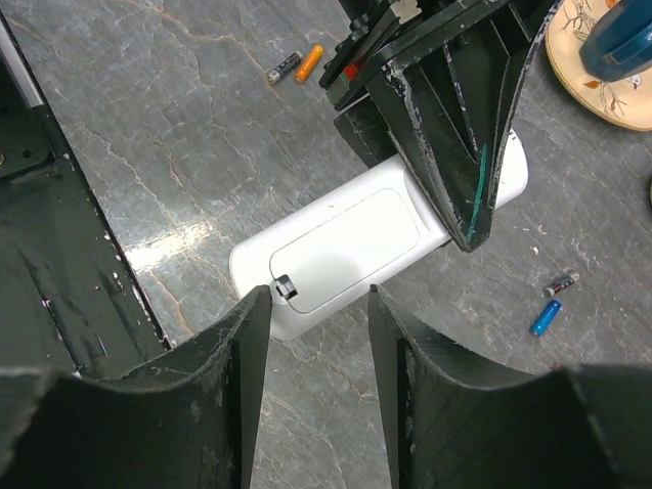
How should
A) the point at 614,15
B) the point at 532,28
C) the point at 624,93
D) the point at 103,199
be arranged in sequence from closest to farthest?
the point at 532,28 < the point at 103,199 < the point at 614,15 < the point at 624,93

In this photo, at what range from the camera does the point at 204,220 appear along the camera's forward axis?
1.111 ft

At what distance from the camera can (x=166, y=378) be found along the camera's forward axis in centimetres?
7.0

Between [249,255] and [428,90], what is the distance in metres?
0.095

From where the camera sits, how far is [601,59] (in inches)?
17.25

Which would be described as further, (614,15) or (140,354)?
(614,15)

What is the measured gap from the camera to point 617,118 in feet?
1.499

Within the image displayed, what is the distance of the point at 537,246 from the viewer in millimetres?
415

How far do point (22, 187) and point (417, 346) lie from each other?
34.5 centimetres

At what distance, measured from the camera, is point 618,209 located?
0.451 m

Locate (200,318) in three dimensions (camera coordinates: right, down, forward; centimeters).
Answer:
(-10.2, 6.0, 32.2)

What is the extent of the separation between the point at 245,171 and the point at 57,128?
0.155 m

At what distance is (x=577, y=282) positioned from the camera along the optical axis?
1.367ft

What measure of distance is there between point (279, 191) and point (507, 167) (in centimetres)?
21.9

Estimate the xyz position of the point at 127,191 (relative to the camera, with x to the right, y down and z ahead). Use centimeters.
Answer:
(-16.4, -4.4, 32.8)

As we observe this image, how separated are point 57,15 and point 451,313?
0.441 m

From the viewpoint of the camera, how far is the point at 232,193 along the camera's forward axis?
0.349 metres

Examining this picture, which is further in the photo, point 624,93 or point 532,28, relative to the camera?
point 624,93

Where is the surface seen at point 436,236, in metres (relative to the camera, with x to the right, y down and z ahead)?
(0.047, -0.003, 0.170)

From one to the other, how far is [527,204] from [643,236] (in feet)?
0.506

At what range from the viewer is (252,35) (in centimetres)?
38.5

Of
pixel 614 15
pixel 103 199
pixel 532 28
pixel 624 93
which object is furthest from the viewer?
pixel 624 93

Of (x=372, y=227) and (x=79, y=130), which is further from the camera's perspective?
(x=79, y=130)
